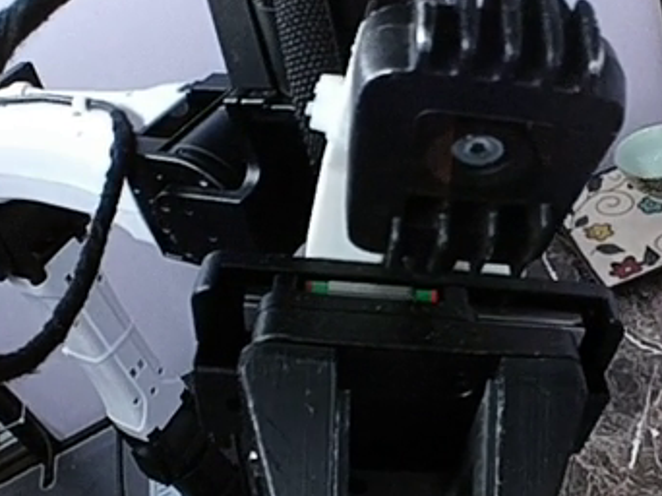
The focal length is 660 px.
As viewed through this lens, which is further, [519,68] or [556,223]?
[556,223]

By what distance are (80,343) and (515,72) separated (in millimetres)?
485

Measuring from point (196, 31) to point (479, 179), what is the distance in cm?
63.7

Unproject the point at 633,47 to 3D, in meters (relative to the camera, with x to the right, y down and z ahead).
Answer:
(0.391, -0.271, 0.786)

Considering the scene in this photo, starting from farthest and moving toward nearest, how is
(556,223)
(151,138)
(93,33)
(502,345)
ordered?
(93,33), (151,138), (502,345), (556,223)

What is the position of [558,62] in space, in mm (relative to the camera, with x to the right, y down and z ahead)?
(27, -23, 76)

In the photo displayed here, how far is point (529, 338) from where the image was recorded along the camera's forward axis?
0.14 m

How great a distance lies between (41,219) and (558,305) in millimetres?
376

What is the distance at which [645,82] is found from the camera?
81.1 centimetres

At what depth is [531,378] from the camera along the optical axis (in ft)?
0.43

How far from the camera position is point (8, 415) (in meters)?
0.80

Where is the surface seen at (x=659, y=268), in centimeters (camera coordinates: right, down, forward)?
(34.2, 1.8, 63.6)

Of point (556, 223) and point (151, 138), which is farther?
point (151, 138)

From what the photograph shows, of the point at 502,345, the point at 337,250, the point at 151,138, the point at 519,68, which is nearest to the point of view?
the point at 519,68

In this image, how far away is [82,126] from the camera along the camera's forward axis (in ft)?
0.96

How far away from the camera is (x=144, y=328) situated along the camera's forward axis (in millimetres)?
818

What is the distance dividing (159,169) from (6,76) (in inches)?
8.34

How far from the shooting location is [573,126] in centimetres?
8.1

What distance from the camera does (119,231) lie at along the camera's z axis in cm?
75.6

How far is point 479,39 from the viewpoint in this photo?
7.6 cm

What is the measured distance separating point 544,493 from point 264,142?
6.04 inches

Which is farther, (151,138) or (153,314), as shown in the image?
(153,314)

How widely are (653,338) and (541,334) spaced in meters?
0.52
